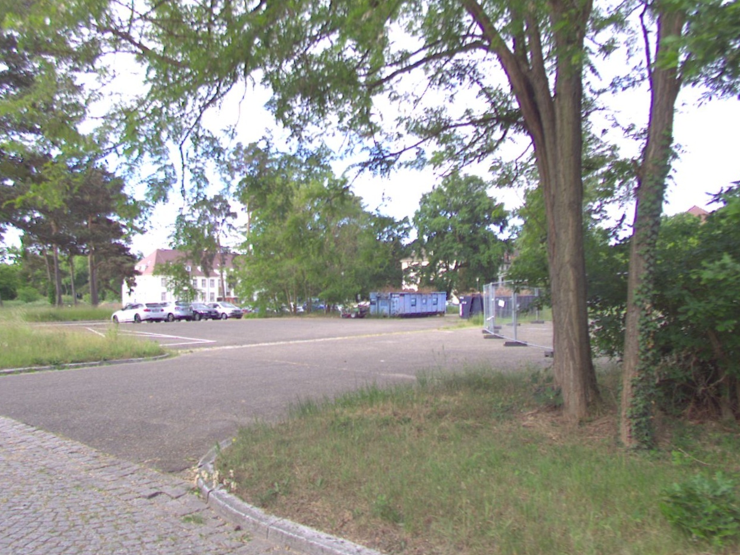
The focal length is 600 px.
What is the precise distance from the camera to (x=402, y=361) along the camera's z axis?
48.6 feet

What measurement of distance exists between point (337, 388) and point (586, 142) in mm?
5904

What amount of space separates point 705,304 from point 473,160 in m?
4.22

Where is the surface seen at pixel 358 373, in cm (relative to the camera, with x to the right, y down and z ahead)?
(-26, 199, 1271)

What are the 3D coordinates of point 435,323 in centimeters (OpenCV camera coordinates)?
(402, 281, 3775)

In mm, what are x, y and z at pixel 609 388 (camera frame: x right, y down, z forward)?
(2408, 1094, 6244)

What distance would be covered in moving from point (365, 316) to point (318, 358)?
24066mm

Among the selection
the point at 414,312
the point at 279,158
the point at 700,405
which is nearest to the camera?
the point at 279,158

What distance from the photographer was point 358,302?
41714 millimetres

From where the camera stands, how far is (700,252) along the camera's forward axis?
5.84m

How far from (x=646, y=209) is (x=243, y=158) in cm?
340

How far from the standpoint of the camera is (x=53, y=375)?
12546 mm

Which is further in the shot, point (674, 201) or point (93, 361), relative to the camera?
point (93, 361)

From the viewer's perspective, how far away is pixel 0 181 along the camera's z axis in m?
25.9

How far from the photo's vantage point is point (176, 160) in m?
4.71

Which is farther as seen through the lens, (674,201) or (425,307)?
(425,307)

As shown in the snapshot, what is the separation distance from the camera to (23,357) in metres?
13.5

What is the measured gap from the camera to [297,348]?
19.7 m

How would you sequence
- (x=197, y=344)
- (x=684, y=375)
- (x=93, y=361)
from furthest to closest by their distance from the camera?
(x=197, y=344) > (x=93, y=361) > (x=684, y=375)

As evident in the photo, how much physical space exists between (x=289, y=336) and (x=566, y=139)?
2079 centimetres

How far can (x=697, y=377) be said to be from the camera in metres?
6.05

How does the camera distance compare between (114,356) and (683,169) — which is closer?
(683,169)

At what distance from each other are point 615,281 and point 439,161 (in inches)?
161
